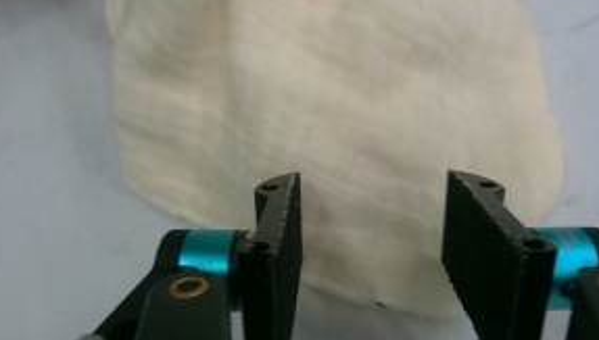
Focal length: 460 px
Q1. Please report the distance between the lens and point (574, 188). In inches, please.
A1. 4.6 inches.

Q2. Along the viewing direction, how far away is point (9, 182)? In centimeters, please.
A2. 15.0 centimeters.

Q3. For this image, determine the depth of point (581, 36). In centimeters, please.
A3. 14.3 centimeters.

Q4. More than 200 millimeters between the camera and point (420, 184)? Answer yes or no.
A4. No.

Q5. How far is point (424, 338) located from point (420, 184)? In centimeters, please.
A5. 3.8 centimeters.

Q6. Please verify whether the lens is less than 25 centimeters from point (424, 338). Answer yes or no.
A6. Yes.

